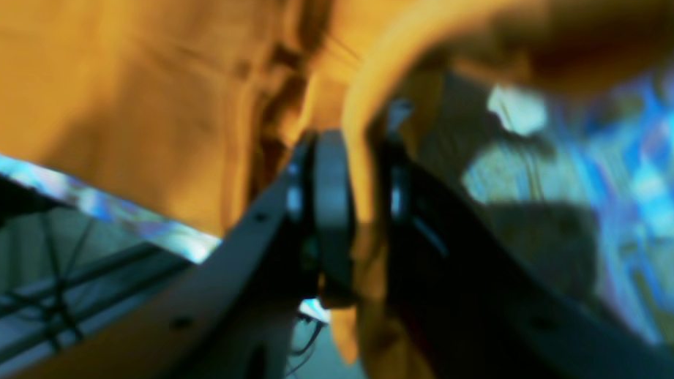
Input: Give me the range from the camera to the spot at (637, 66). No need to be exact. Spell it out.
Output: fourteen centimetres
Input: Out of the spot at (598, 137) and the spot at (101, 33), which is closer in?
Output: the spot at (598, 137)
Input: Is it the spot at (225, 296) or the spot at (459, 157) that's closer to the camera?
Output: the spot at (225, 296)
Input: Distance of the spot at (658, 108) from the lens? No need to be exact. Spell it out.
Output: fourteen centimetres
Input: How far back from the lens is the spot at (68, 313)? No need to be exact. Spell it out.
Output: twenty-six centimetres
